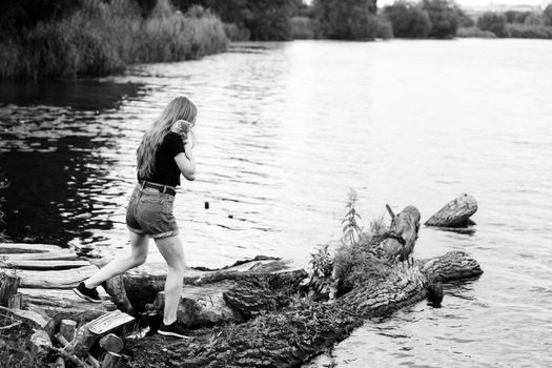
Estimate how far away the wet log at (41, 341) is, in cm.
693.4
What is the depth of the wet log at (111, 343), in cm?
736.7
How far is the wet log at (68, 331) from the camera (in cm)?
739.5
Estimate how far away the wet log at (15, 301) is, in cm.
751.6
